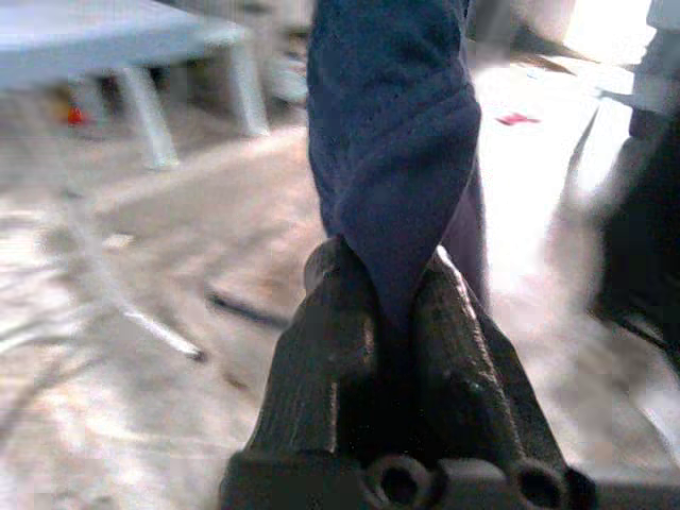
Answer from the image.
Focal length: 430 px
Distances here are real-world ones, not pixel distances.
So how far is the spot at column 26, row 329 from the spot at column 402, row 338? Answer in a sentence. The distance of the spot at column 26, row 329 from the spot at column 402, row 338 is about 49.1 inches.
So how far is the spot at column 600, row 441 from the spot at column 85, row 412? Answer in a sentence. The distance of the spot at column 600, row 441 from the spot at column 85, row 412 is about 40.8 inches.
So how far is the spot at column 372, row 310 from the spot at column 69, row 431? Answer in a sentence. The distance of the spot at column 372, row 310 from the spot at column 69, row 431 is about 40.3 inches.
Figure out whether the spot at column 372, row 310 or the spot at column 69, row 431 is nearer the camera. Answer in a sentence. Checking the spot at column 69, row 431 against the spot at column 372, row 310, the one with less depth is the spot at column 372, row 310.
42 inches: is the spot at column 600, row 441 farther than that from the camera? no
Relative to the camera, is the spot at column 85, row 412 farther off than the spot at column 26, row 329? no
